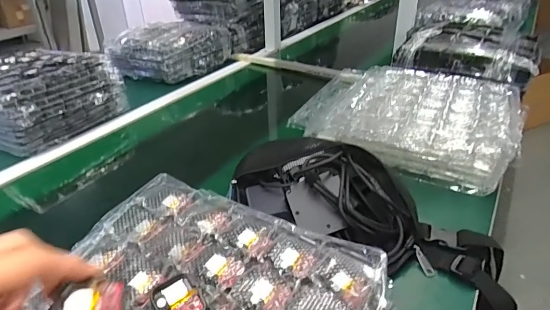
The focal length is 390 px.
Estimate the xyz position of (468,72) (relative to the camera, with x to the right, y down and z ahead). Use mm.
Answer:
(453, -193, 904)

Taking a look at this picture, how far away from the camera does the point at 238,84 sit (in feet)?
4.390

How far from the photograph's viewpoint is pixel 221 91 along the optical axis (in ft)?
4.076

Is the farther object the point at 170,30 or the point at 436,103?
the point at 170,30

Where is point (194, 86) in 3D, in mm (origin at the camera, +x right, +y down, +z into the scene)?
(-234, -200, 1127)

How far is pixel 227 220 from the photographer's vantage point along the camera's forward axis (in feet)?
1.395

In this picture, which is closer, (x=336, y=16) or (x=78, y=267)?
(x=78, y=267)

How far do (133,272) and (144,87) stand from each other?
0.858 metres

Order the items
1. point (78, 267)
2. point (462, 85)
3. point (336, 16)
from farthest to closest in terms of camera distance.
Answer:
point (336, 16) > point (462, 85) > point (78, 267)

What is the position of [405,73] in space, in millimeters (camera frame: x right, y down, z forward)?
(291, -182, 858)

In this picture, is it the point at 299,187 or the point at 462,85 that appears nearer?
the point at 299,187

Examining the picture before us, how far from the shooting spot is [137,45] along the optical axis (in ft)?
3.512

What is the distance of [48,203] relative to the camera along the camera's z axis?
32.30 inches

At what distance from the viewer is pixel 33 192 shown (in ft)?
2.580

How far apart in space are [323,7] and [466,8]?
0.625m

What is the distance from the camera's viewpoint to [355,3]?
203.7cm

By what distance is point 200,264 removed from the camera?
36.9 cm

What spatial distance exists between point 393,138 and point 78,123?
64.6 centimetres

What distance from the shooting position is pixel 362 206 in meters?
0.545

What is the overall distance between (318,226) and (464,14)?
3.563 feet

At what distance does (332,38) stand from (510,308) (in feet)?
5.156

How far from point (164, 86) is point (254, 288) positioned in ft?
2.882

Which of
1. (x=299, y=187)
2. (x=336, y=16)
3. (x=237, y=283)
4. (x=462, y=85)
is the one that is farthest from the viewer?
(x=336, y=16)
